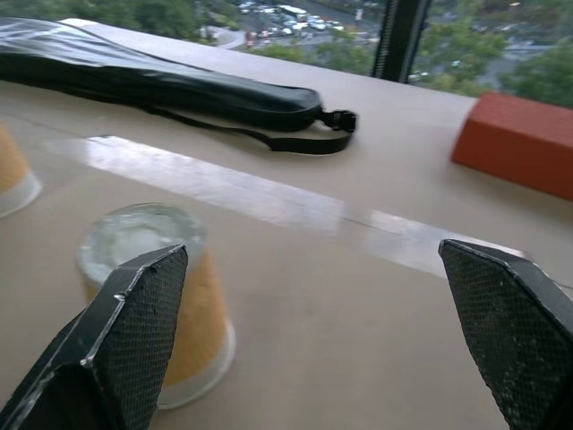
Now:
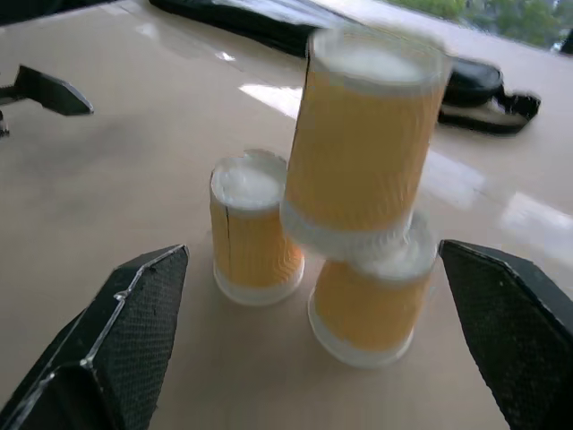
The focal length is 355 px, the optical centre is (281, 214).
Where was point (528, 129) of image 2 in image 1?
[354, 142]
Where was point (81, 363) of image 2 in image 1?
on the gripper
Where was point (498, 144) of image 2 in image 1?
[328, 161]
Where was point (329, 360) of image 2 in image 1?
out of view
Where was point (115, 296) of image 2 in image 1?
on the gripper
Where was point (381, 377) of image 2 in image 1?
out of view
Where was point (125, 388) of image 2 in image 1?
on the gripper
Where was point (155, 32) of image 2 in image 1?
out of view
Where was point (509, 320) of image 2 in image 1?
on the gripper
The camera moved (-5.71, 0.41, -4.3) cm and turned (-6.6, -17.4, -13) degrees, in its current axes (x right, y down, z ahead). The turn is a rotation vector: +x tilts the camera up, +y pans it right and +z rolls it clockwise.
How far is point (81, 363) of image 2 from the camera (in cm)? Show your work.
Match in image 1: it moves with the camera, so can't triangulate
Depth by eye ≈ 5.6 cm
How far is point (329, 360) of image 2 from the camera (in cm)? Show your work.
Match in image 1: out of view, so can't triangulate
Depth by eye ≈ 21.5 cm
